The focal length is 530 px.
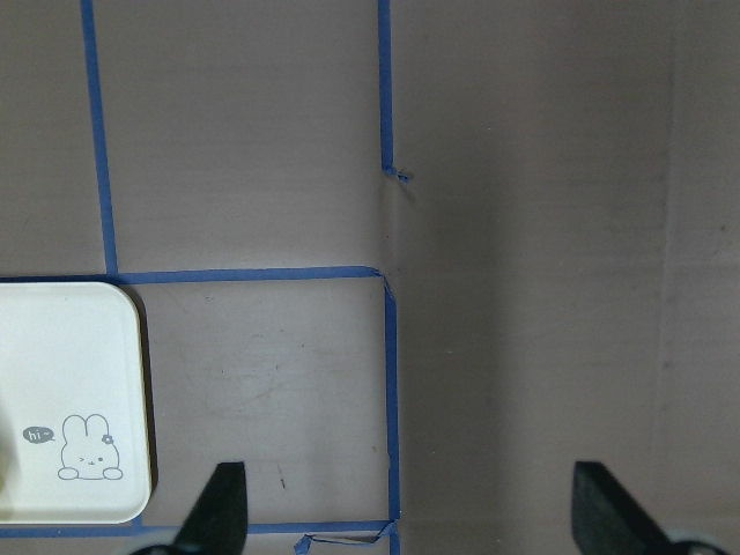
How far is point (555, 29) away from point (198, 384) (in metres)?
0.43

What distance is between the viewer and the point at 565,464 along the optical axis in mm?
492

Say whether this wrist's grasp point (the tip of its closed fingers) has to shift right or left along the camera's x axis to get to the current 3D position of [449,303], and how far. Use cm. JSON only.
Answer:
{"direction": "right", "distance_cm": 5.3}

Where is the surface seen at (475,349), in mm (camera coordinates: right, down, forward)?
(90, 65, 475)

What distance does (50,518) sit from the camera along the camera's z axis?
0.49 meters

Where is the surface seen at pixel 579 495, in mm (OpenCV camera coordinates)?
(54, 58, 142)

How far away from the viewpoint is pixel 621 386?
0.48 meters

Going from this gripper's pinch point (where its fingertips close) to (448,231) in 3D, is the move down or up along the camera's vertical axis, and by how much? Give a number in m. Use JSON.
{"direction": "up", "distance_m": 0.097}

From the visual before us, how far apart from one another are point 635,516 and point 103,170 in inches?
18.16

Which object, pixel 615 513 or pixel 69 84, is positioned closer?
pixel 615 513

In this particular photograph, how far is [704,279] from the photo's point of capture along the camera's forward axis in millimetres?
468

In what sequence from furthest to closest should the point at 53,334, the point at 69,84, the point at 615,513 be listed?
the point at 53,334 → the point at 69,84 → the point at 615,513

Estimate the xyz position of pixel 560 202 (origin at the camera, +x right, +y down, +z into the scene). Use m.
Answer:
(0.158, -0.063, 0.456)

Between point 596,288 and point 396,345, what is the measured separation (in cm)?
18.2

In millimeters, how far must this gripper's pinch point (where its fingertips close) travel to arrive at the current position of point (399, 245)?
312

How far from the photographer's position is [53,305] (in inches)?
18.29

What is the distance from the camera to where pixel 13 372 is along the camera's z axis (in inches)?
18.63

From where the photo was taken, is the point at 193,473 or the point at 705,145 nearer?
the point at 705,145

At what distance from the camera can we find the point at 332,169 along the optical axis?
451 millimetres

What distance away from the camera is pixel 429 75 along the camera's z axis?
0.44 metres

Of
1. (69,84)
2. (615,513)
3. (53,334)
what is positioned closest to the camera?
(615,513)

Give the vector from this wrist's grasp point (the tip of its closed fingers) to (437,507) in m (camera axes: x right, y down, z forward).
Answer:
(0.047, 0.156, 0.337)

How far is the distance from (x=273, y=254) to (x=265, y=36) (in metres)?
0.18

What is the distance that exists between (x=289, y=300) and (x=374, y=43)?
226 mm

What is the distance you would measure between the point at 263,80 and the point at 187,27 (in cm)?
7.3

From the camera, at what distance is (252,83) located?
44.0cm

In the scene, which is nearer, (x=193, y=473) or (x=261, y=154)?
(x=261, y=154)
